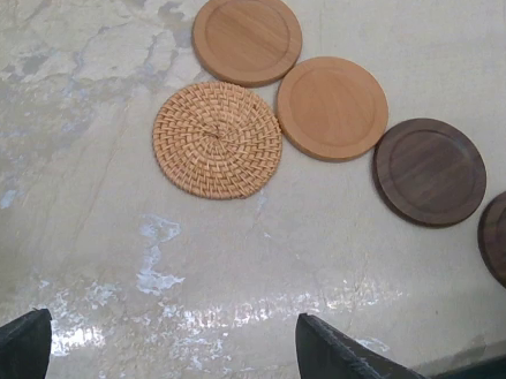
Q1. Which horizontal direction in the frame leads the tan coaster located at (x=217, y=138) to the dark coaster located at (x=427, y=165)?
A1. right

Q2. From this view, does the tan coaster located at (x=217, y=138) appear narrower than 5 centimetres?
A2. Nope.

